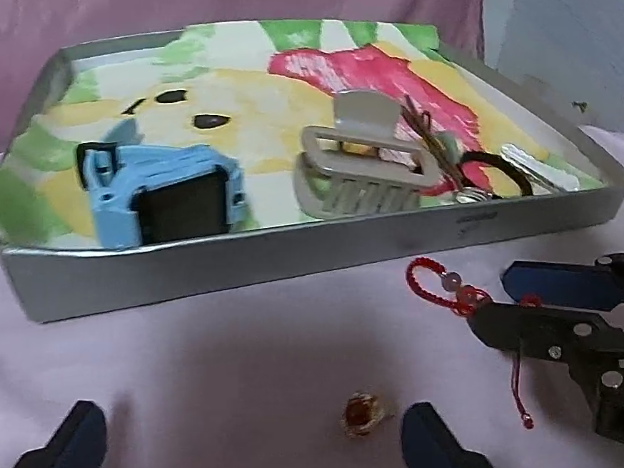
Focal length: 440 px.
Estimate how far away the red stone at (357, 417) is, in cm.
13.1
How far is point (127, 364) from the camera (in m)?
0.144
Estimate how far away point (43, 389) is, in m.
0.135
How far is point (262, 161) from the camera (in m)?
0.223
